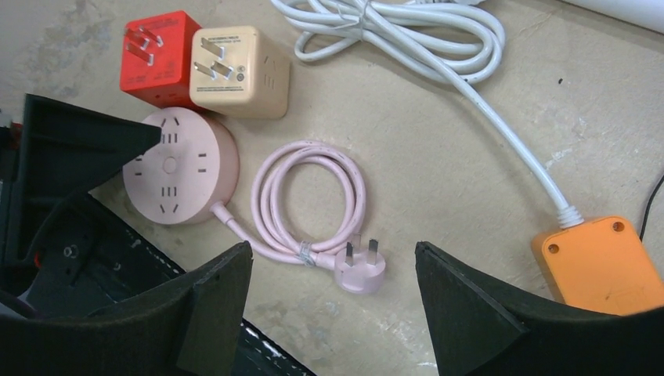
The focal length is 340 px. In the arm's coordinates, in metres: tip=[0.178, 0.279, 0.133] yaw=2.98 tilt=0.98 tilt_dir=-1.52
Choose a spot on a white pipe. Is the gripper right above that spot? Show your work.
White pipe: pixel (637, 16)
Spot straight below the gripper: (374, 247)
Offset right in the picture ~ 0.168 m
Offset up in the picture ~ 0.144 m
Picture right, in the arm's axes = (cos(yaw), sin(yaw)) = (cos(2.98), sin(2.98)) = (-0.987, 0.161)
Picture up, in the arm's axes = (-sin(yaw), cos(yaw)) = (-0.161, -0.987)
Move = offset right * picture right + offset up * picture up = 0.168 * (-0.987, 0.161) + 0.144 * (-0.161, -0.987) = (-0.189, -0.115) m
Goal = tip + move = (0.178, 0.279) + (-0.189, -0.115) = (-0.011, 0.164) m
Distance to move = sqrt((-0.189)**2 + (-0.115)**2) = 0.221 m
Lined up (within 0.02 m)? 0.221 >= 0.02, so no
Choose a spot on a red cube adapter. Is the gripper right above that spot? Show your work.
Red cube adapter: pixel (155, 64)
Spot straight below the gripper: (374, 247)
Offset right in the picture ~ -0.159 m
Offset up in the picture ~ 0.138 m
Picture right, in the arm's axes = (cos(yaw), sin(yaw)) = (cos(2.98), sin(2.98)) = (-0.987, 0.161)
Picture up, in the arm's axes = (-sin(yaw), cos(yaw)) = (-0.161, -0.987)
Move = offset right * picture right + offset up * picture up = -0.159 * (-0.987, 0.161) + 0.138 * (-0.161, -0.987) = (0.135, -0.162) m
Goal = tip + move = (0.178, 0.279) + (0.135, -0.162) = (0.313, 0.117) m
Distance to move = sqrt(0.135**2 + (-0.162)**2) = 0.211 m
Lined up (within 0.02 m)? 0.211 >= 0.02, so no
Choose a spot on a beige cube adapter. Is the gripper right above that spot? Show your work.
Beige cube adapter: pixel (240, 64)
Spot straight below the gripper: (374, 247)
Offset right in the picture ~ -0.086 m
Offset up in the picture ~ 0.128 m
Picture right, in the arm's axes = (cos(yaw), sin(yaw)) = (cos(2.98), sin(2.98)) = (-0.987, 0.161)
Picture up, in the arm's axes = (-sin(yaw), cos(yaw)) = (-0.161, -0.987)
Move = offset right * picture right + offset up * picture up = -0.086 * (-0.987, 0.161) + 0.128 * (-0.161, -0.987) = (0.064, -0.140) m
Goal = tip + move = (0.178, 0.279) + (0.064, -0.140) = (0.242, 0.139) m
Distance to move = sqrt(0.064**2 + (-0.140)**2) = 0.154 m
Lined up (within 0.02 m)? 0.154 >= 0.02, so no
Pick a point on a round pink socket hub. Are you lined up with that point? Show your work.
Round pink socket hub: pixel (181, 178)
Spot straight below the gripper: (374, 247)
Offset right in the picture ~ -0.161 m
Offset up in the picture ~ 0.056 m
Picture right, in the arm's axes = (cos(yaw), sin(yaw)) = (cos(2.98), sin(2.98)) = (-0.987, 0.161)
Picture up, in the arm's axes = (-sin(yaw), cos(yaw)) = (-0.161, -0.987)
Move = offset right * picture right + offset up * picture up = -0.161 * (-0.987, 0.161) + 0.056 * (-0.161, -0.987) = (0.150, -0.081) m
Goal = tip + move = (0.178, 0.279) + (0.150, -0.081) = (0.328, 0.198) m
Distance to move = sqrt(0.150**2 + (-0.081)**2) = 0.170 m
Lined up (within 0.02 m)? 0.170 >= 0.02, so no
